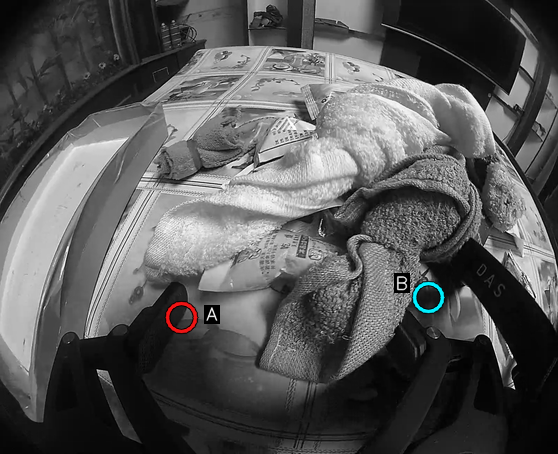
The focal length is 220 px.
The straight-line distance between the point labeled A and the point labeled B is 15 cm.
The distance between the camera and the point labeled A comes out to 9 cm.
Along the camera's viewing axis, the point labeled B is 11 cm out.
